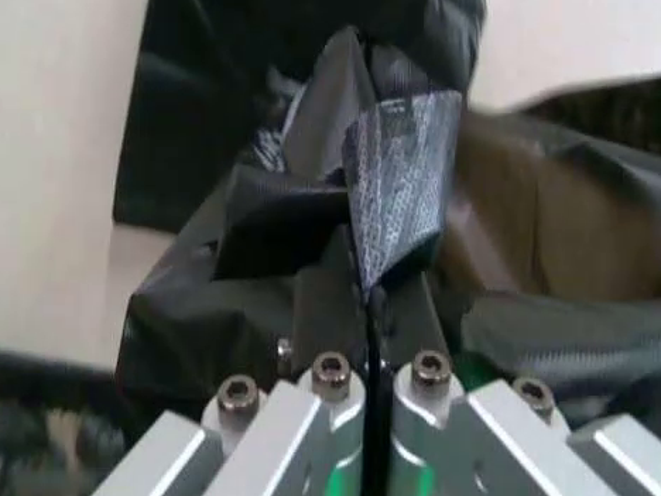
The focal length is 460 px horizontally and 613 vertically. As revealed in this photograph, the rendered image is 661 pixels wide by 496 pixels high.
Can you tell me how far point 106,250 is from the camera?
0.45 metres

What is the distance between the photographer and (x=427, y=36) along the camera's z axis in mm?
435

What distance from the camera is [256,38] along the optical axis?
39.0 centimetres

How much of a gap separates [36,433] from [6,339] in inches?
3.20

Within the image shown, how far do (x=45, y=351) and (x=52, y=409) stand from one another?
0.06 metres

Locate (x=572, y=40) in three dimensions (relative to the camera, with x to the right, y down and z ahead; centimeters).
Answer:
(27.3, -17.6, 53.1)

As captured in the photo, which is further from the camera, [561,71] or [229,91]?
[561,71]

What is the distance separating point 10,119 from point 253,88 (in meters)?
0.21

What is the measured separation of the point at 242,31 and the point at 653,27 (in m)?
0.49

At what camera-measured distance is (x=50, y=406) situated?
499 mm

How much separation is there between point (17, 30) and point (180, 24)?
13.3 cm

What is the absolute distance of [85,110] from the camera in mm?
400

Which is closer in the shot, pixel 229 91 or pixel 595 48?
pixel 229 91

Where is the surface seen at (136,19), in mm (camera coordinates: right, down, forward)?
(-166, -147, 386)

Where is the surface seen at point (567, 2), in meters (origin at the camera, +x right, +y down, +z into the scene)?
(0.257, -0.201, 0.512)

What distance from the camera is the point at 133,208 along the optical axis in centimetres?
40.3

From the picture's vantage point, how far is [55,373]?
0.49m

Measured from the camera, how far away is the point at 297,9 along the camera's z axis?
15.41 inches

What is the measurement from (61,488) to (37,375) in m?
0.10

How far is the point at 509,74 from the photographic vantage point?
0.52 metres
